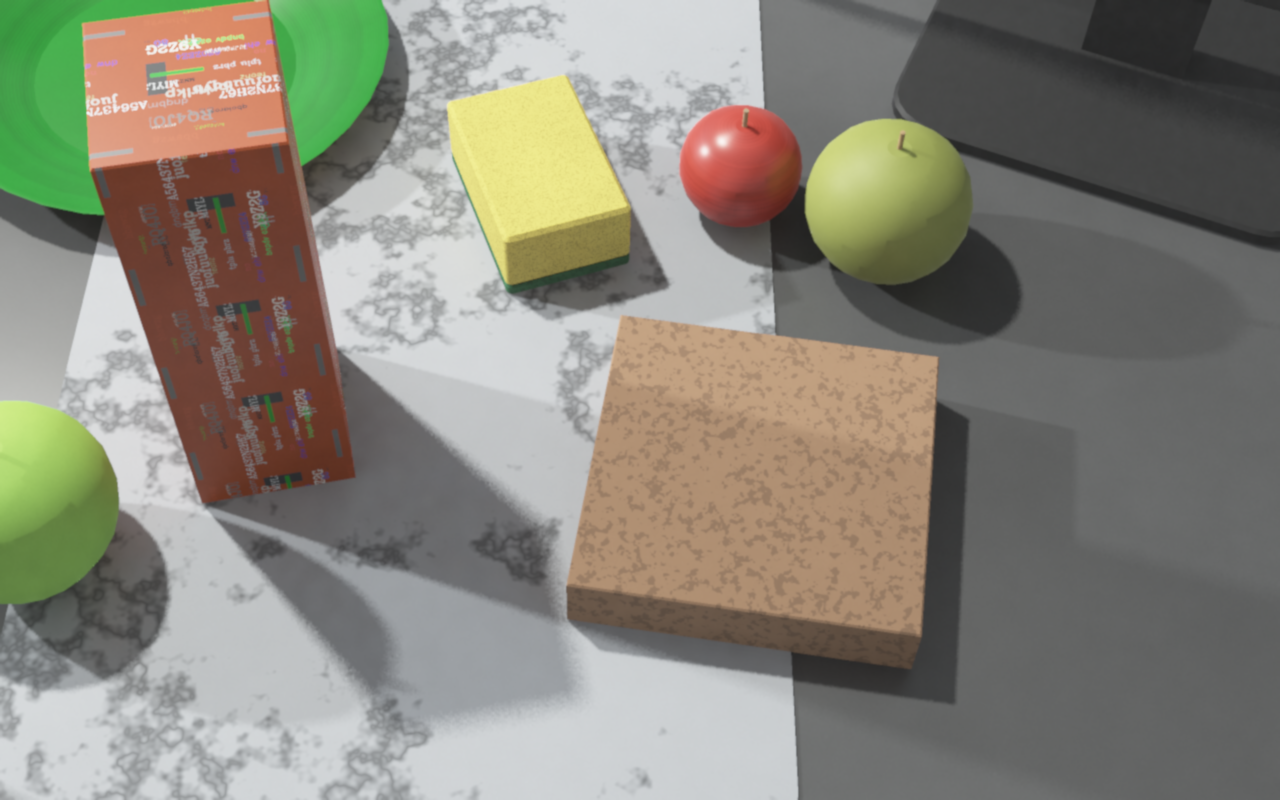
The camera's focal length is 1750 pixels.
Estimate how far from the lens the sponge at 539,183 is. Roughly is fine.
~83 centimeters
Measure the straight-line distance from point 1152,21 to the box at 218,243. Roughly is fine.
~51 centimeters
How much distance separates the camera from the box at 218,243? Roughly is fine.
~64 centimeters
